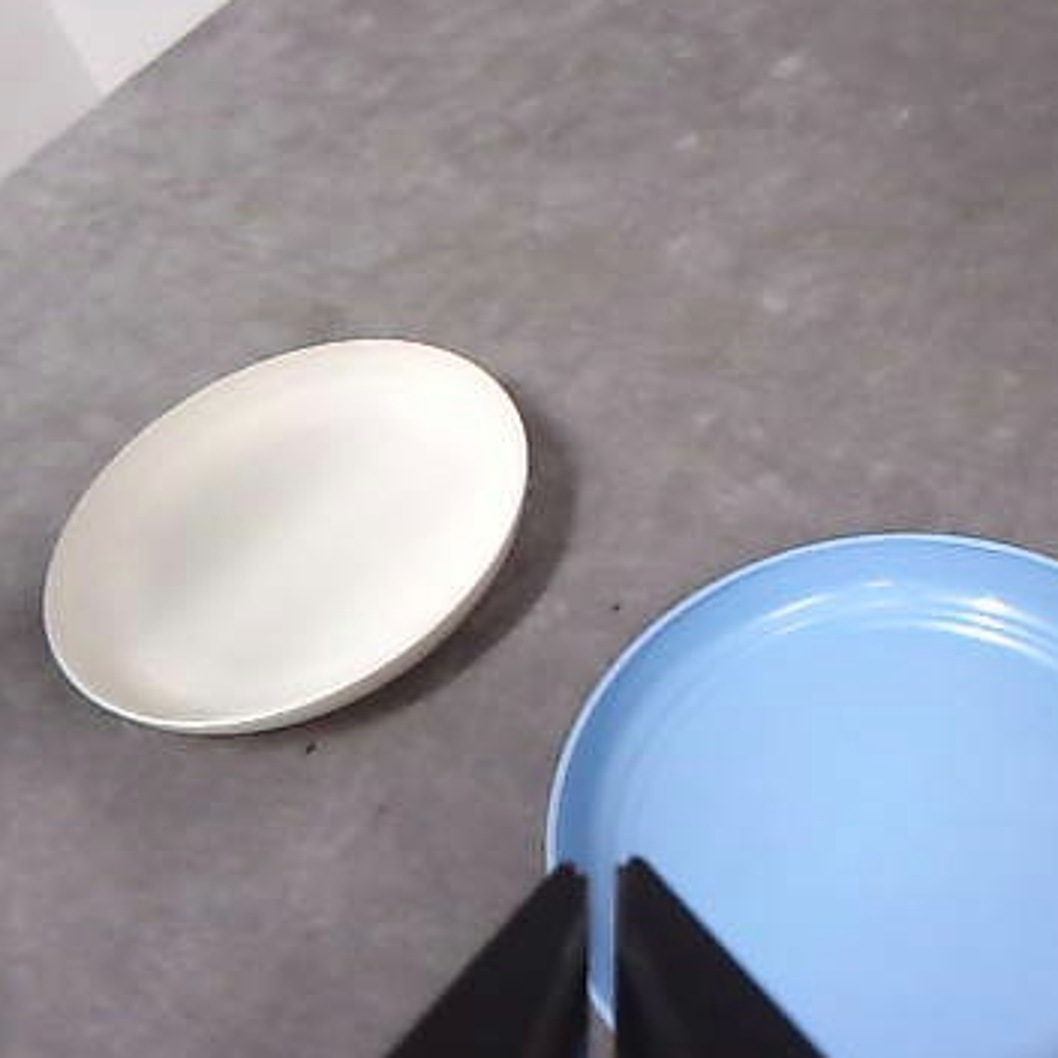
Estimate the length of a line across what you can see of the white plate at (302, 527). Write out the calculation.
Physical size ≈ 19.8 cm
Edges: (64, 673), (513, 404)
Size in pixels = √((513 - 64)² + (673 - 404)²) = 523 px
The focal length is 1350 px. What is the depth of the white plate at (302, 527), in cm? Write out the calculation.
Depth = focal length · physical size / size in pixels = 1350 · 19.8 / 523 = 51.1 cm
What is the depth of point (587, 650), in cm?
48.2
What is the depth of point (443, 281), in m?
0.65
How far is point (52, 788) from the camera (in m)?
0.51
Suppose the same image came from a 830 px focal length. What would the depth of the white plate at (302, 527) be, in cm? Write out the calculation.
Depth = focal length · physical size / size in pixels = 830 · 19.8 / 523 = 31.4 cm
